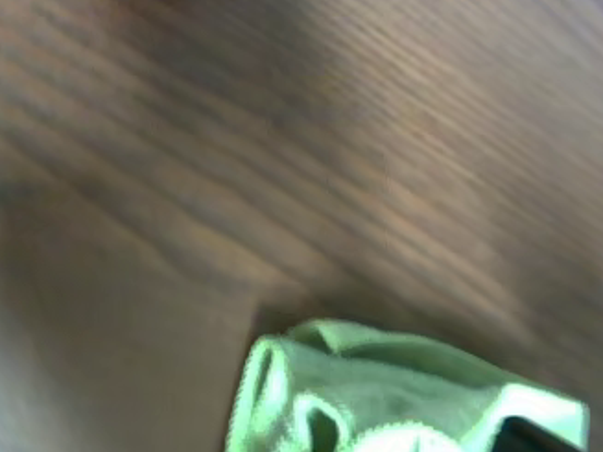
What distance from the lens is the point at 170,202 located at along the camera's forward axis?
0.715 feet

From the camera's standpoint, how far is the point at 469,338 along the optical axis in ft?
0.950

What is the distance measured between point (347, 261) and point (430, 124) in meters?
0.078

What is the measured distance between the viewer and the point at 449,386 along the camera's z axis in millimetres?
230

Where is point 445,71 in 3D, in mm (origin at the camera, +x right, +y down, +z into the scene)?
(65, -72, 291)

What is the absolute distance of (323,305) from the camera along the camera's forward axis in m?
0.250

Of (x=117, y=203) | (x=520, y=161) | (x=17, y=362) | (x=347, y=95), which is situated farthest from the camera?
(x=520, y=161)

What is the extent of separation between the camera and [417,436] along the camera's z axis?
0.200 metres

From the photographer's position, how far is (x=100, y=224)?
0.204m

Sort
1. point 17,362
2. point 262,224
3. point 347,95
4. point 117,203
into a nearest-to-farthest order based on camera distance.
point 17,362 < point 117,203 < point 262,224 < point 347,95

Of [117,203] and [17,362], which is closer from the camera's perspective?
[17,362]

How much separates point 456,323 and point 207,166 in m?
0.138

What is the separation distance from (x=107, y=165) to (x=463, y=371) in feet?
0.534

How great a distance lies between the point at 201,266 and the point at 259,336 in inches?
1.43

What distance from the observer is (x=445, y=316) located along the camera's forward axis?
0.927ft

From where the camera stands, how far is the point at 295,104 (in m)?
0.248

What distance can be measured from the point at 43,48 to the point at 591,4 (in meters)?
0.292

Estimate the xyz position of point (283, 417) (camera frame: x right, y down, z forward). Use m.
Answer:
(-0.007, 0.064, 0.202)

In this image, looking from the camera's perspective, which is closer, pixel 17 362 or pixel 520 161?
pixel 17 362

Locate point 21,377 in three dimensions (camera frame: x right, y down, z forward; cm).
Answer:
(-9.3, 5.0, 18.7)

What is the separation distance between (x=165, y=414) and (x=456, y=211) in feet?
0.528

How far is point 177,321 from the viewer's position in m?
0.217

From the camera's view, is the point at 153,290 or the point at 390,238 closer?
the point at 153,290
